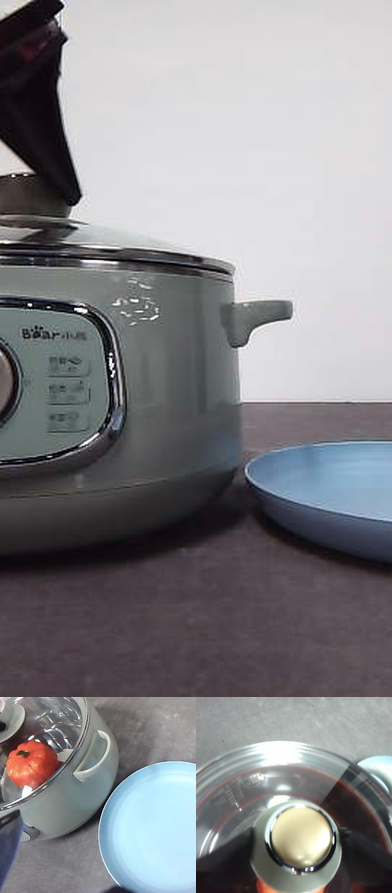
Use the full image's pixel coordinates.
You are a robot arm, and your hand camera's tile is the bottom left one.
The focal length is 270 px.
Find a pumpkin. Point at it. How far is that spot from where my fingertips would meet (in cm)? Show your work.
Where the fingertips would meet: pixel (114, 817), depth ≈ 13.4 cm
Pumpkin: pixel (30, 763), depth ≈ 40.3 cm
Ahead = object depth - fingertip depth = 40.3 - 13.4 = 26.9 cm
Right of the fingertips ≈ -12.4 cm
Down from the fingertips ≈ -2.8 cm
Total distance = √(ahead² + right² + down²) = √(26.9² + (-12.4)² + (-2.8)²) = 29.8 cm
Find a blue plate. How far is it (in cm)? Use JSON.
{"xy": [172, 831], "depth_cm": 37.5}
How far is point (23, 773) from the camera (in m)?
0.401
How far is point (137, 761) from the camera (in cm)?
46.4
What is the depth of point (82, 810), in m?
0.385
